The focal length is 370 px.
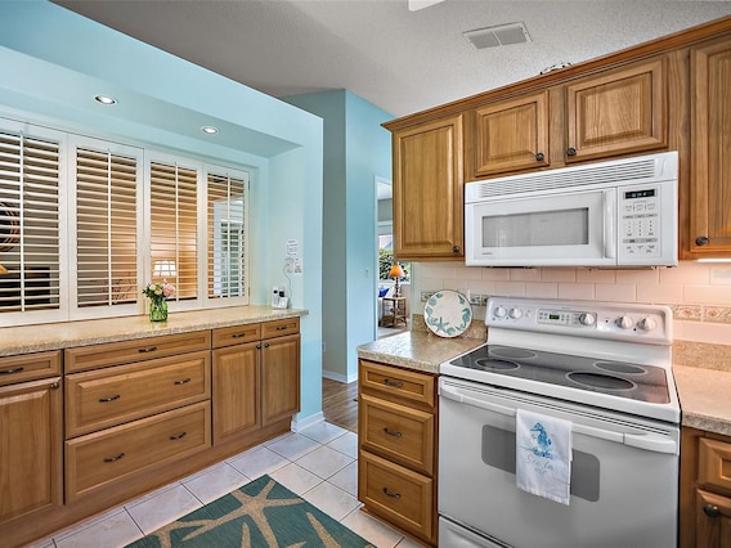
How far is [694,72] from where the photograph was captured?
4.82ft

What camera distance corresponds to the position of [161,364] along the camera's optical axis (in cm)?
216

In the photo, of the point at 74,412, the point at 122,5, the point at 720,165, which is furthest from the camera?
the point at 122,5

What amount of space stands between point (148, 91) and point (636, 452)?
9.01 ft

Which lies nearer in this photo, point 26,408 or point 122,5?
point 26,408

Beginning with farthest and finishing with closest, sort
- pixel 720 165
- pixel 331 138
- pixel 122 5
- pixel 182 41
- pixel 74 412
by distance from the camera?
pixel 331 138 → pixel 182 41 → pixel 122 5 → pixel 74 412 → pixel 720 165

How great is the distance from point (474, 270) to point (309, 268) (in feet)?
4.61

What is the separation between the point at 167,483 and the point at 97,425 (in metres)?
0.63

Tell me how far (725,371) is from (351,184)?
3429mm

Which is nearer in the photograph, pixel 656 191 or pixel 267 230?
pixel 656 191

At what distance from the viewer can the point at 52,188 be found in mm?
2249

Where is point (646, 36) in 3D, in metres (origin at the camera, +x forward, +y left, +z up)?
(3.01, -2.17, 1.84)

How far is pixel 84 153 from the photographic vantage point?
237 cm

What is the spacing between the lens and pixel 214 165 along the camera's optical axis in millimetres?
3070

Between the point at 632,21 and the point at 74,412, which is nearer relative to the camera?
the point at 74,412

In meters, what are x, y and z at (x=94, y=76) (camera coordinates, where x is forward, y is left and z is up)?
(1.83, 1.37, 1.00)

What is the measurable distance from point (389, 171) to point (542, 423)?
3962mm

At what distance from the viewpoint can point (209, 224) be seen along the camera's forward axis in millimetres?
3074

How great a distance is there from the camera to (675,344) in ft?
5.66

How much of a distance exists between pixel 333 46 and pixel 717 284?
3.03 meters

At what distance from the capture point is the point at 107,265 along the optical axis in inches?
98.7

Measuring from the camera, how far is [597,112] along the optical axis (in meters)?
1.67

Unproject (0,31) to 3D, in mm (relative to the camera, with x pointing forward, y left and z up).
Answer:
(1612, 1652, 1098)
